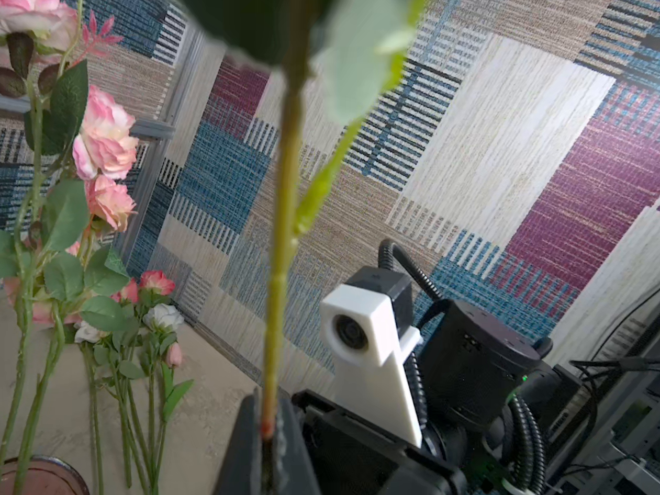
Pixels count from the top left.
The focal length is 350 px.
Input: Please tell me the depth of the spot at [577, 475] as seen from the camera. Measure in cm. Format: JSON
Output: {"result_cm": 72.4}
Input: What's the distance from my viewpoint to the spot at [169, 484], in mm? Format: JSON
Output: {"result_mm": 529}
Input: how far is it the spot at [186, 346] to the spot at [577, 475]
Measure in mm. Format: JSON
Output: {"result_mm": 764}
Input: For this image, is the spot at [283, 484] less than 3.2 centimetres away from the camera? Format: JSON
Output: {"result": false}
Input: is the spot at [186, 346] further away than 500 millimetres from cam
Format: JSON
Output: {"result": true}
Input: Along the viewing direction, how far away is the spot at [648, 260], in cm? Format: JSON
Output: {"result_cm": 66.5}
